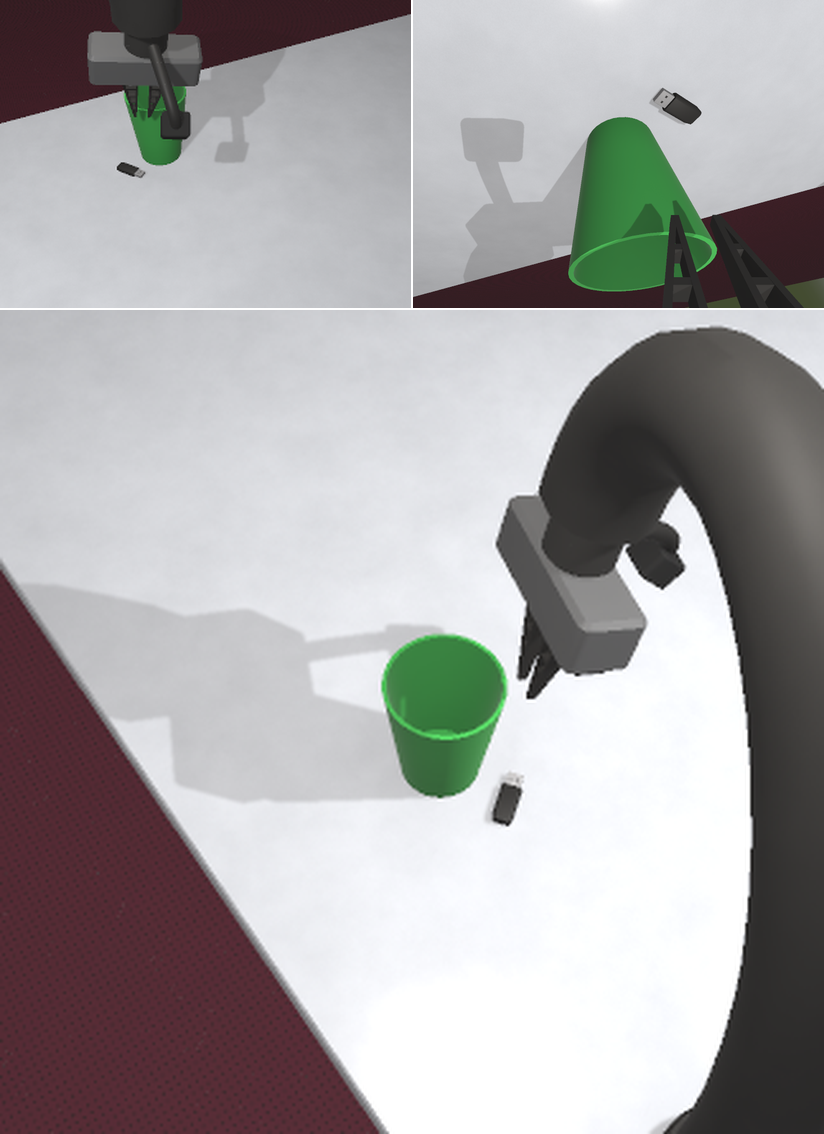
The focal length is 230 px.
Along the viewing direction, how far away is pixel (637, 194)? I need it in cm. Round it. Return JSON. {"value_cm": 13}
depth from camera for the cup at (629, 209)
I need it in cm. Round it. Return JSON. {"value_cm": 12}
If you measured from the camera, would pixel (603, 199) or the plug at (677, 106) be closer? Return JSON. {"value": "pixel (603, 199)"}
Pixel (470, 70) or pixel (538, 219): which one is nearer the camera? Return JSON. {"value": "pixel (470, 70)"}
distance camera pixel (814, 162)
I need it in cm. Round it. Return JSON. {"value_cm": 28}
